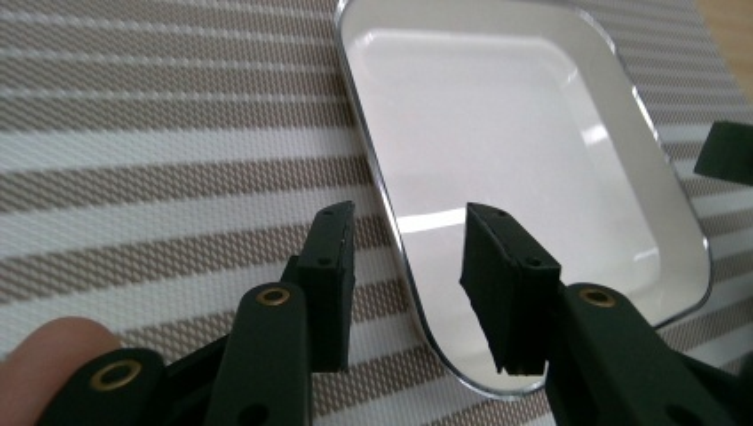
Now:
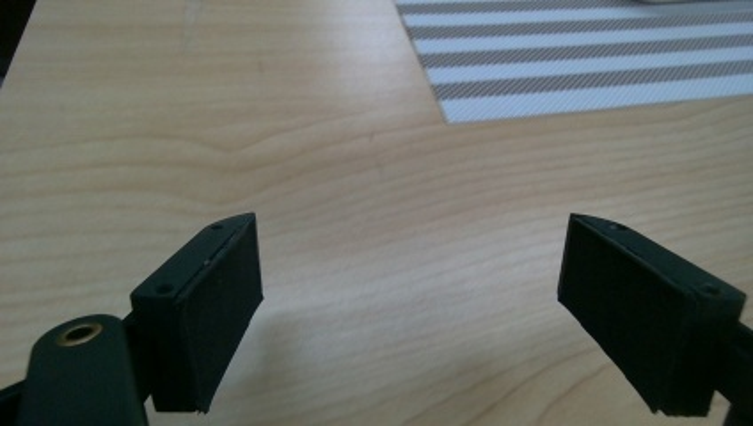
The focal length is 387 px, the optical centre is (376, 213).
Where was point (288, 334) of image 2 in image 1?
out of view
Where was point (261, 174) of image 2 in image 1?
out of view
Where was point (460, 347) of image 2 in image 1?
out of view
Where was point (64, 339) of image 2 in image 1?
on the gripper
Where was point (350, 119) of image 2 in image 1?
out of view
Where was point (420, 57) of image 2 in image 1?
out of view
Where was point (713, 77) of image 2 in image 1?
out of view
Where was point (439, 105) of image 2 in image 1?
out of view
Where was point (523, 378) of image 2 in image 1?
out of view
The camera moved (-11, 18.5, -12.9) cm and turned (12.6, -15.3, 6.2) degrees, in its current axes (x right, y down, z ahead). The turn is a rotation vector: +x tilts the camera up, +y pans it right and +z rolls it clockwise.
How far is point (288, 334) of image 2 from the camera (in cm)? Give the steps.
Same point in image 1: out of view, so can't triangulate
Depth ≈ 12.0 cm
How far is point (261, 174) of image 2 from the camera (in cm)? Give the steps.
Same point in image 1: out of view, so can't triangulate
Depth ≈ 14.9 cm
